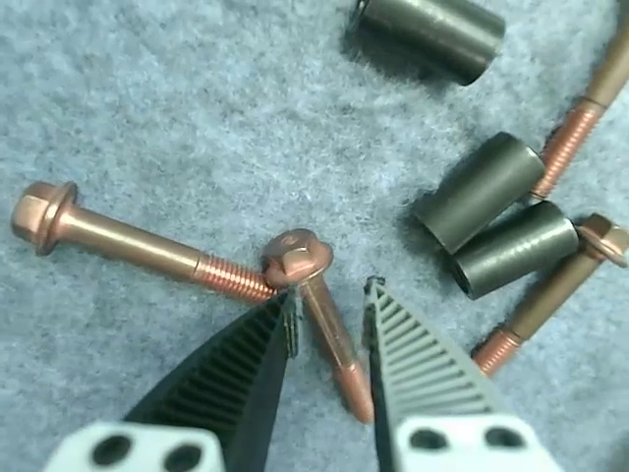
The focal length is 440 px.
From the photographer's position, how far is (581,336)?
16.1cm

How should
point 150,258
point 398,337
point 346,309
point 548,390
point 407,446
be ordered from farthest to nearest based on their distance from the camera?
point 548,390, point 346,309, point 150,258, point 398,337, point 407,446

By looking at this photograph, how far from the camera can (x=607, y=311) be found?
0.159m

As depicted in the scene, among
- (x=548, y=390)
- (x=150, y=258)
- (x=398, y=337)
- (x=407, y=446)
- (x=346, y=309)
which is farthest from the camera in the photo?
(x=548, y=390)

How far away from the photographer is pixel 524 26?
124mm

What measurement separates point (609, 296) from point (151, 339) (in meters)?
0.157

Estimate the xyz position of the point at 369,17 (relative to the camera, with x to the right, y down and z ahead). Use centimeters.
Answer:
(1.3, -5.1, 10.5)

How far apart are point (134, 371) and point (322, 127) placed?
95 mm

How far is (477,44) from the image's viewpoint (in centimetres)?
10.8

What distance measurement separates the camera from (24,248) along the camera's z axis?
0.123 meters

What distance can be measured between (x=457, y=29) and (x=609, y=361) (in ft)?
0.452

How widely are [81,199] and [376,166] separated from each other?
8.3cm

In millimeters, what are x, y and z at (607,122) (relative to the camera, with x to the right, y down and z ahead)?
(90, -35, 136)

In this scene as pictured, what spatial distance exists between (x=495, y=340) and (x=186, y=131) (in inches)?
4.72

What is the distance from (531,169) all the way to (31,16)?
13.3 cm

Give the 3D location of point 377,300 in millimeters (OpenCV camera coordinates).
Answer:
(16, 17, 115)

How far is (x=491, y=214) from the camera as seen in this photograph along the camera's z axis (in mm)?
126

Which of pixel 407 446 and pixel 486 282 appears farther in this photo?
pixel 486 282

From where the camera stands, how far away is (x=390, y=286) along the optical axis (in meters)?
0.143

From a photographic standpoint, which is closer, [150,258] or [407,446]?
[407,446]

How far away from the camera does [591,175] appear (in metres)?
0.141

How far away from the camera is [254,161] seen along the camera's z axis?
4.91 inches
